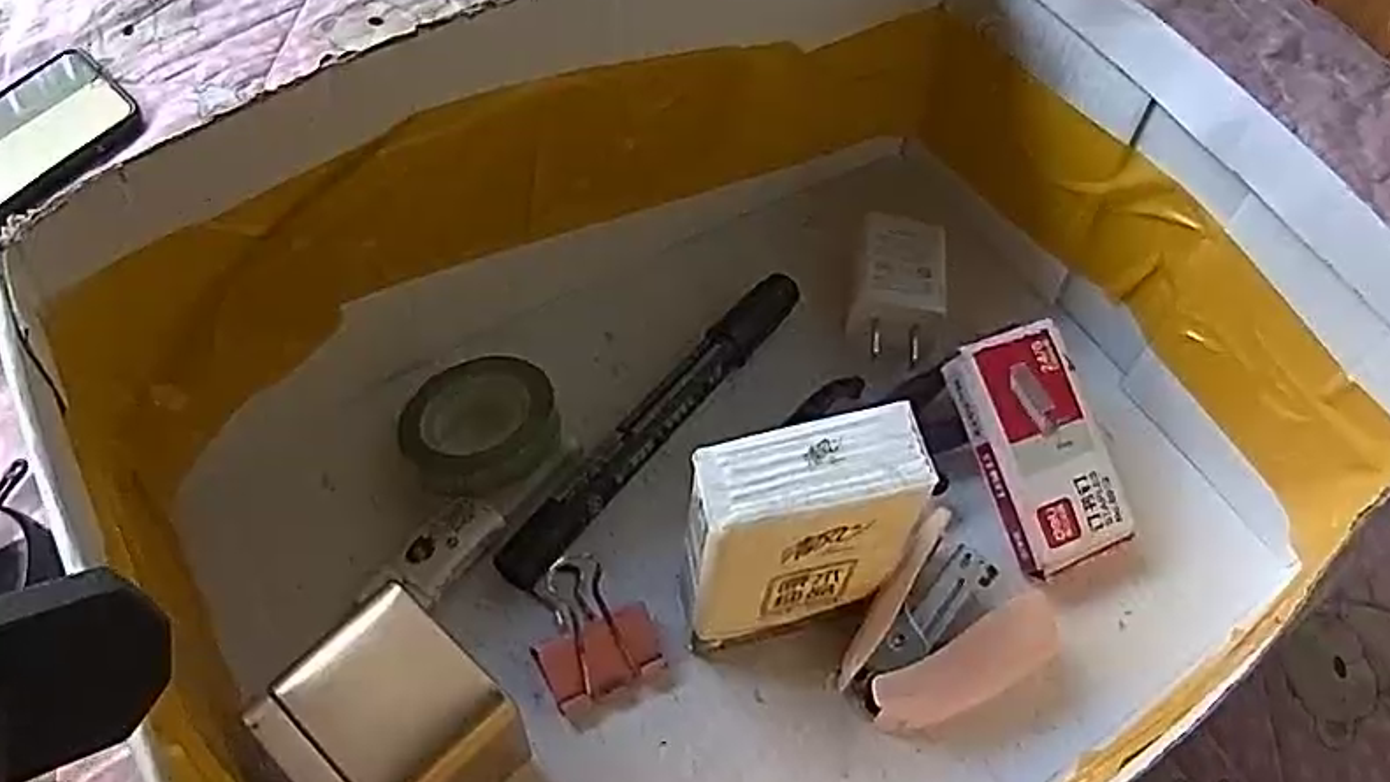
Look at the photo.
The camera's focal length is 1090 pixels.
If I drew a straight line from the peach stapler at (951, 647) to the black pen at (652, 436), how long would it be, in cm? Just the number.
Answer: 10.5
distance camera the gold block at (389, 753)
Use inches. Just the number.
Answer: 9.0
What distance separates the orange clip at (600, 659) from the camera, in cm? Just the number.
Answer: 28.5
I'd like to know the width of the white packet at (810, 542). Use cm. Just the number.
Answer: 5.8
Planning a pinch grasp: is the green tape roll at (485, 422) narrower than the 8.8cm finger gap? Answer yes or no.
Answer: Yes
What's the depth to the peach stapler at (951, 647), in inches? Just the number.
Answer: 11.0
